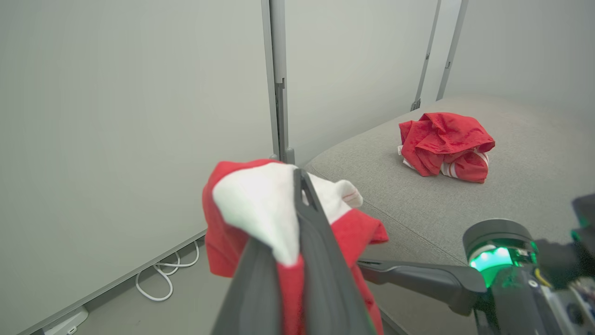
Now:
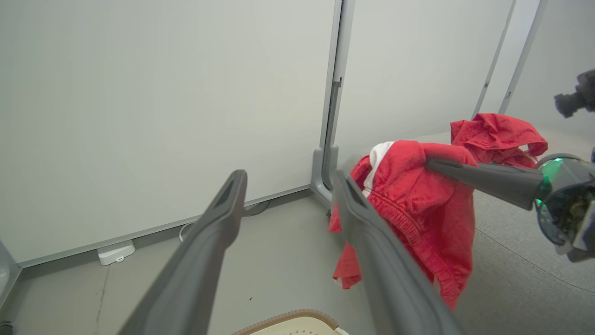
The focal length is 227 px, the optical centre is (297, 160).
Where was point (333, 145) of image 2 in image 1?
[288, 148]
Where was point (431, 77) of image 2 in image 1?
[375, 59]
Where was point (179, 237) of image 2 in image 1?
[137, 287]
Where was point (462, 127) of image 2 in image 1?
[411, 128]
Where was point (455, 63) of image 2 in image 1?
[396, 41]
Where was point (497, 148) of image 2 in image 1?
[447, 152]
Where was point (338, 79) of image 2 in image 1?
[280, 80]
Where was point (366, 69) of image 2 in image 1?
[308, 64]
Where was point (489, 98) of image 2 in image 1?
[431, 70]
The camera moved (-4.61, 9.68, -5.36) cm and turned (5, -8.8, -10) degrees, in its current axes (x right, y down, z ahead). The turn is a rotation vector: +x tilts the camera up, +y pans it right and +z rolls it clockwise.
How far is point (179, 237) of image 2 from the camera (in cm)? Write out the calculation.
In image 1: (137, 287)
Lens distortion: too large to triangulate
Depth ≈ 73.6 cm
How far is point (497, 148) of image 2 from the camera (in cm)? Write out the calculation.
In image 1: (447, 152)
Lens distortion: small
Corrected for the turn = (447, 152) rotated by (-5, 8.8, 10) degrees = (501, 205)
Disparity in y = 205 - 148 = 57 px
Pixels from centre = 205 - 160 = 45 px
Depth = (focal length · move down - pixels from centre · move ahead) / disparity = (227 · 9.68 - 45 · (-5.36)) / 57 = (2197.36 - (-241.2)) / 57 = 2438.56 / 57 = 42.8 cm
